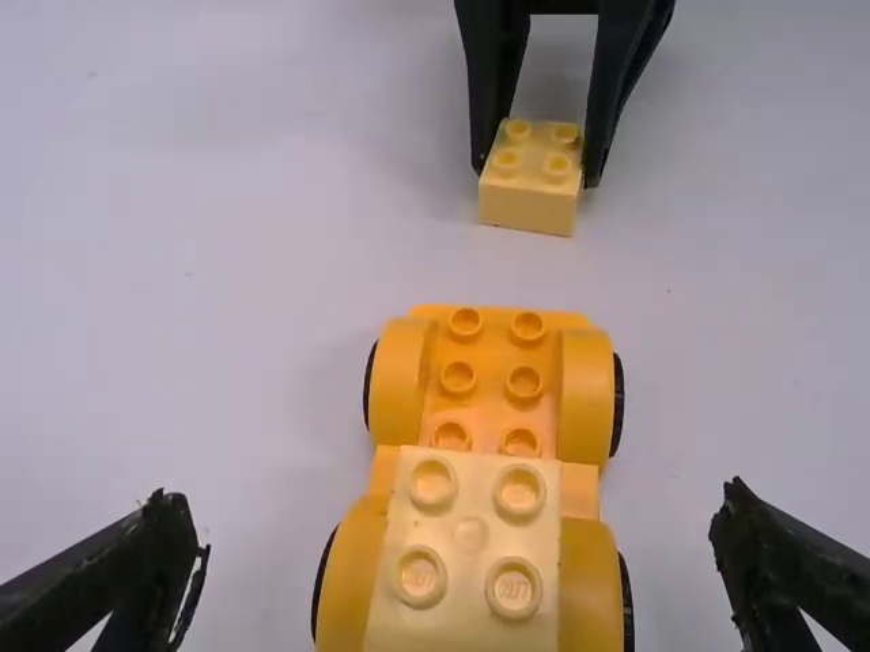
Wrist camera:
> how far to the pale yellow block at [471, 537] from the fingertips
0.5 cm
